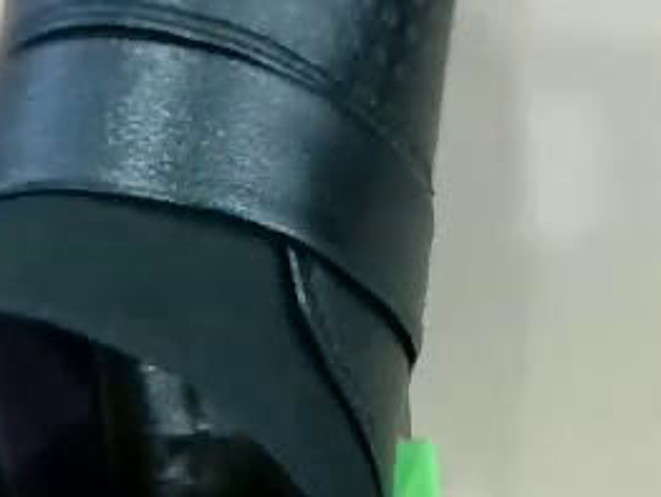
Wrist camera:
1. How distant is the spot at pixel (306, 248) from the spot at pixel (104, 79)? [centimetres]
3.1 centimeters
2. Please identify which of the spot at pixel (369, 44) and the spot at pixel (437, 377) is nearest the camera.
the spot at pixel (369, 44)
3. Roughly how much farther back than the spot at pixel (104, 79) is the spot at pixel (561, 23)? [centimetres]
15.1 centimeters
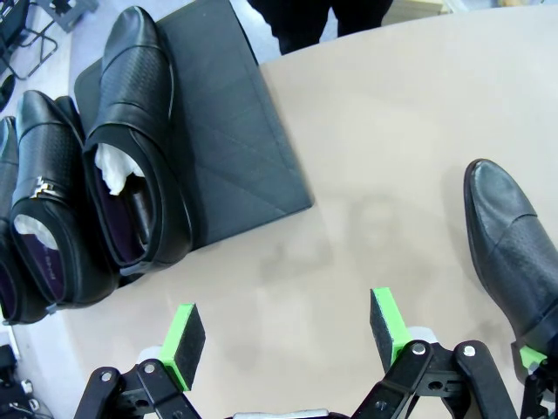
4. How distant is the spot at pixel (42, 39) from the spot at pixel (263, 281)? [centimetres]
286.2 centimeters
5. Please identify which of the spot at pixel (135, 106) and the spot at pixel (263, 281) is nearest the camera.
the spot at pixel (135, 106)
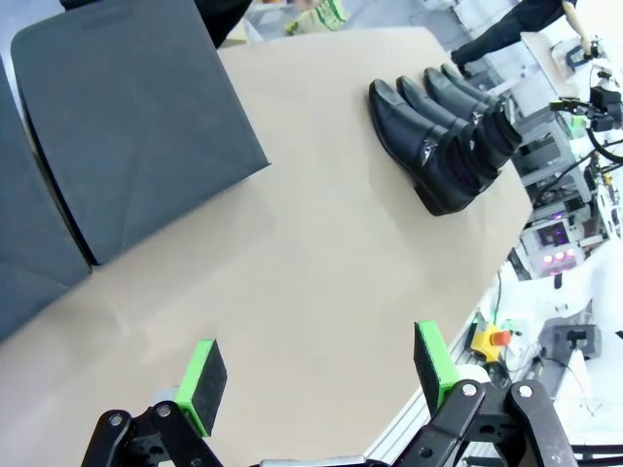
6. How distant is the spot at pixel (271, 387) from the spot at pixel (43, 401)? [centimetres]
26.1 centimeters
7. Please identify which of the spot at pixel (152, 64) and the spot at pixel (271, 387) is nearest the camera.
the spot at pixel (152, 64)
